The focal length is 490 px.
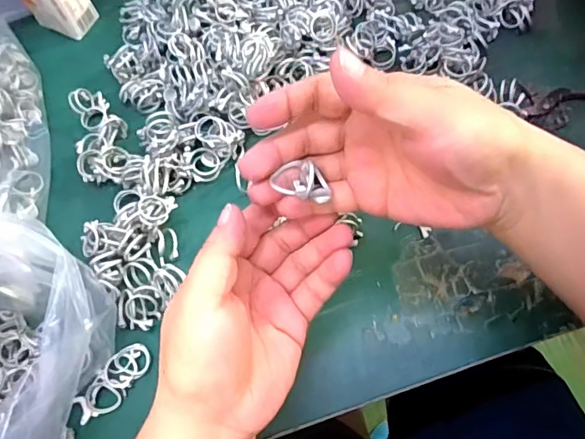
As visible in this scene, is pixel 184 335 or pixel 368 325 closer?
pixel 184 335

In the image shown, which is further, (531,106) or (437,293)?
(531,106)

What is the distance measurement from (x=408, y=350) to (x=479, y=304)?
0.193 feet

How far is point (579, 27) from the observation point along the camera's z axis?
423mm

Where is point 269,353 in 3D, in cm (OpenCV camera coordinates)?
(-1.2, 6.9, 25.0)

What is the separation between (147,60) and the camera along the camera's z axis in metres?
0.429

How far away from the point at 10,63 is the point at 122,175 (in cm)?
17.0

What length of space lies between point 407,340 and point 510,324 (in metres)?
0.072

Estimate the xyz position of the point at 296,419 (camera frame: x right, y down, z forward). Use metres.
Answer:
(0.003, 0.128, 0.314)

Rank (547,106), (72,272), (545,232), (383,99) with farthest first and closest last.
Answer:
(547,106) → (72,272) → (545,232) → (383,99)

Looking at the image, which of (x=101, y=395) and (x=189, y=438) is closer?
(x=189, y=438)

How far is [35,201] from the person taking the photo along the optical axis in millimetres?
387

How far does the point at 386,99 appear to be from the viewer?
207mm

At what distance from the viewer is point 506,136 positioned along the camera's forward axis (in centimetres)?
21.0

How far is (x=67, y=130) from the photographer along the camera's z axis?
41.7 cm

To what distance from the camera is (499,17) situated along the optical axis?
1.368 ft

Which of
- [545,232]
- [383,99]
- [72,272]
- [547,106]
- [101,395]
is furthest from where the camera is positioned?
[547,106]

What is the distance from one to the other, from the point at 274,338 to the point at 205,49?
0.273 metres

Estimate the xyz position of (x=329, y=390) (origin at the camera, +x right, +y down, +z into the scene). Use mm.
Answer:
(25, 113, 323)

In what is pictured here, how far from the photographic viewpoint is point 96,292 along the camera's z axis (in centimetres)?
33.0

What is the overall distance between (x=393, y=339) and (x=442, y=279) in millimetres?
56

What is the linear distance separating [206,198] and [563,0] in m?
0.364

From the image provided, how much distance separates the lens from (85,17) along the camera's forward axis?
0.453 m
